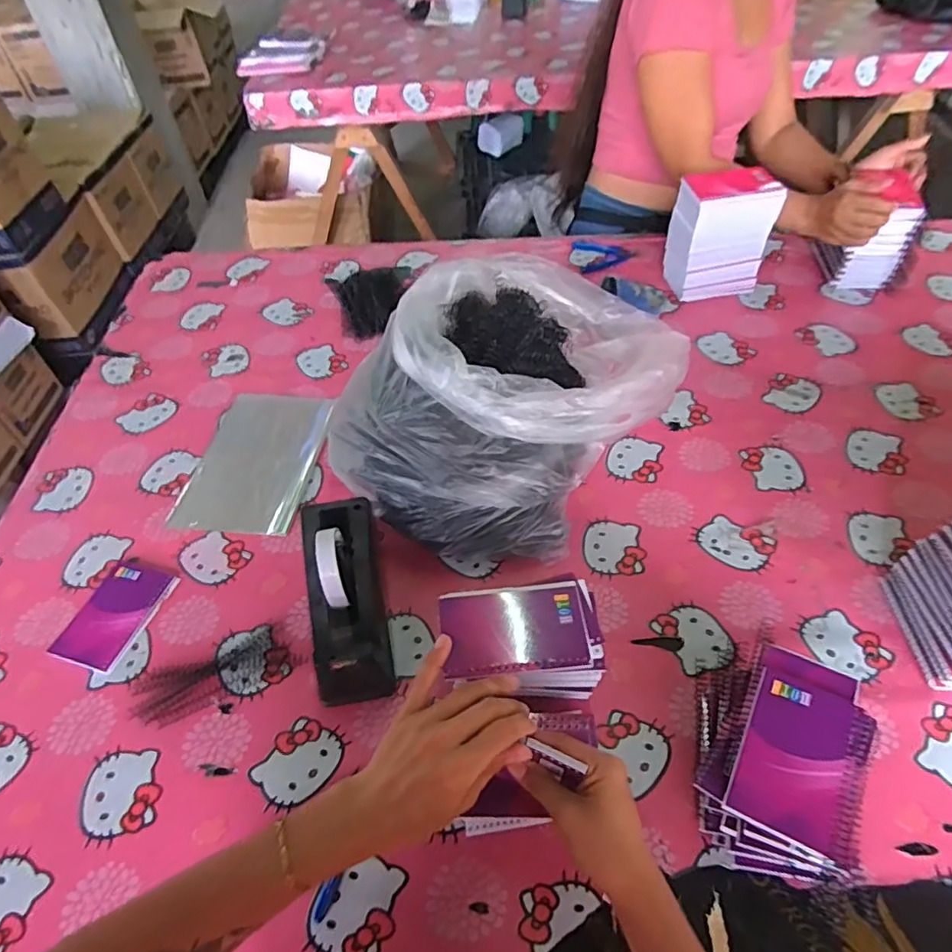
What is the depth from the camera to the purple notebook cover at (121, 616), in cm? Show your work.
Edge pixels: (153, 565), (73, 664)
Actual size across the line of sight ≈ 14.7 cm
Apparent size = √((153 - 73)² + (664 - 565)²) = 127 px
Focal length ≈ 580 px
Distance = focal length × actual size / apparent size = 580 × 14.7 / 127 = 67.1 cm
